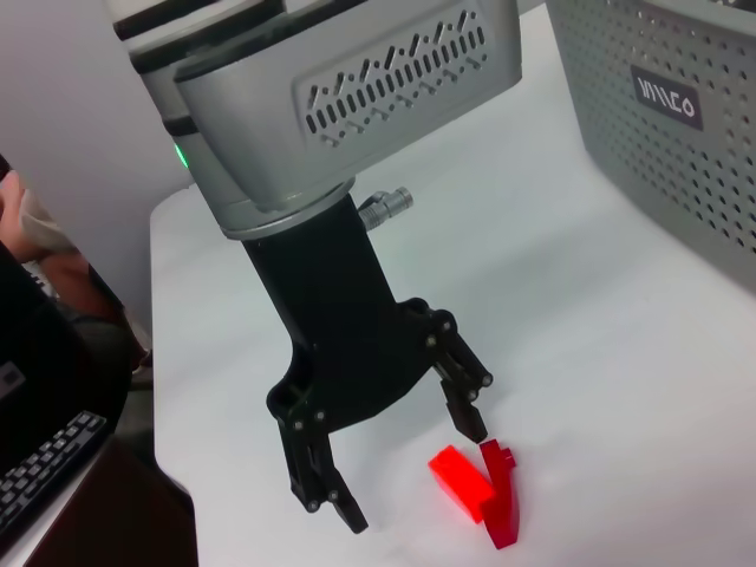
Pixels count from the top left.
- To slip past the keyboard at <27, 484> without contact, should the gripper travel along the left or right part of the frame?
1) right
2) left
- 1
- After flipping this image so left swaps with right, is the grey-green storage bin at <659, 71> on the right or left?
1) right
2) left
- 2
